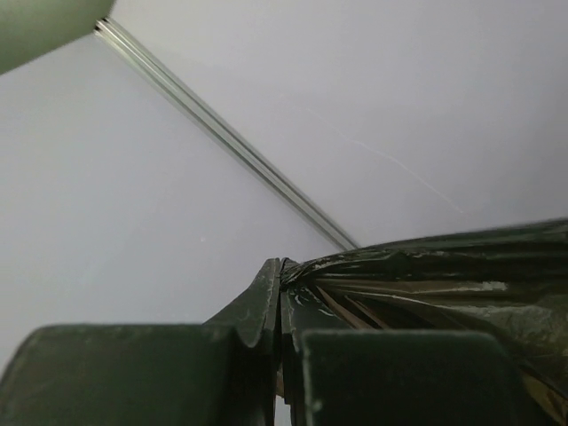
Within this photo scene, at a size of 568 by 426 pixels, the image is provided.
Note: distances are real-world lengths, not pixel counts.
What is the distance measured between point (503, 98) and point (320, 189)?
35.0 centimetres

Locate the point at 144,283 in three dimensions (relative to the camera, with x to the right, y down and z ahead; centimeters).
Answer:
(-18.7, 8.9, 45.8)

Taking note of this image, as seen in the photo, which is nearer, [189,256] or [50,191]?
[50,191]

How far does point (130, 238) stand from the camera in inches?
18.51

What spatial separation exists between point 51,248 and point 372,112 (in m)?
0.513

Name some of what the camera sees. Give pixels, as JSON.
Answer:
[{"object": "film", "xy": [444, 284]}]

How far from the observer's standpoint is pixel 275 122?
0.641 m

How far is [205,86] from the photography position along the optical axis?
626 mm

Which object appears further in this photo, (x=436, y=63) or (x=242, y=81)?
(x=242, y=81)

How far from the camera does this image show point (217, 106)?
0.646 m

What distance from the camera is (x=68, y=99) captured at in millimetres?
496

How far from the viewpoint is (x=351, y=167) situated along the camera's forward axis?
0.669 meters

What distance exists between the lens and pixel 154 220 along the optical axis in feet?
1.649

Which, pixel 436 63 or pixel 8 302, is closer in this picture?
pixel 8 302

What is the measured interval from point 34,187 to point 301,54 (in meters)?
0.427

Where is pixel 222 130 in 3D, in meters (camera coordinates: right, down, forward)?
(-0.115, -0.157, 0.630)

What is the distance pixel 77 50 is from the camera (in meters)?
0.535

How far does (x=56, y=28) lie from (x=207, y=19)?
0.227m
